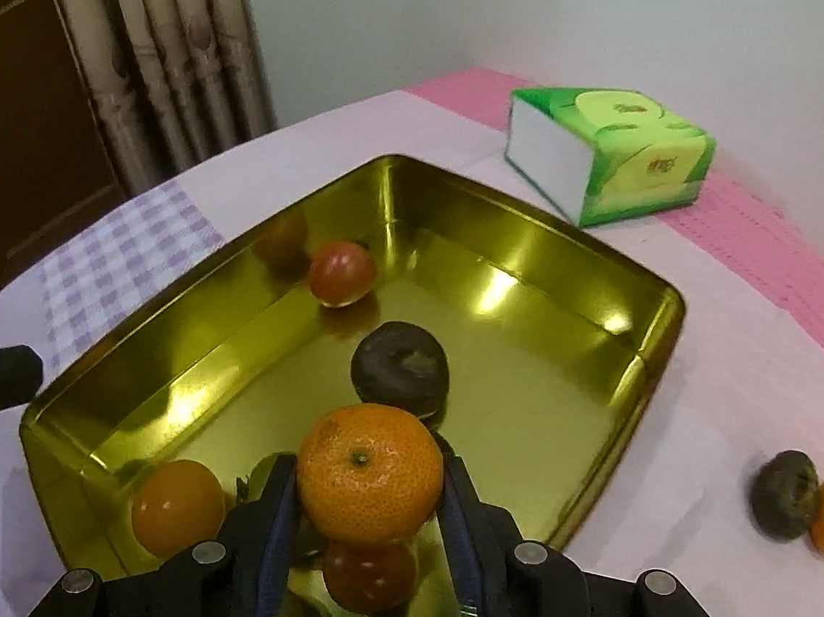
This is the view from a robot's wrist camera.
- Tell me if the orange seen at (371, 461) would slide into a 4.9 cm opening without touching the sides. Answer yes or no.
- yes
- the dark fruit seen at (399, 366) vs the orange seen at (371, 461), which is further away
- The farther one is the dark fruit.
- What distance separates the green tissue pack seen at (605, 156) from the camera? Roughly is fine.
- About 0.21 m.
